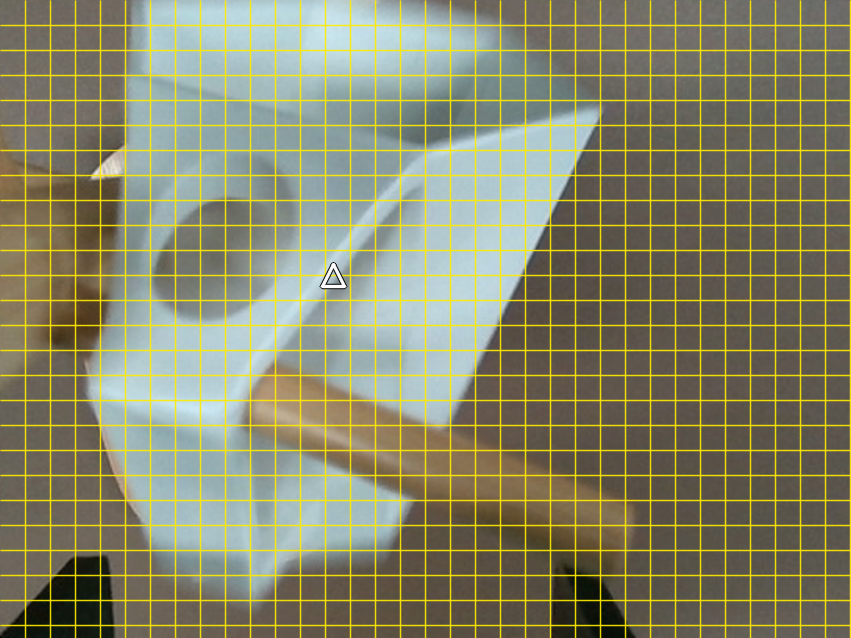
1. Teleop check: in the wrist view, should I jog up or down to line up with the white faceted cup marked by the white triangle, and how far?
2.9 in up
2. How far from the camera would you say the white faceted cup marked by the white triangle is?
4.0 in
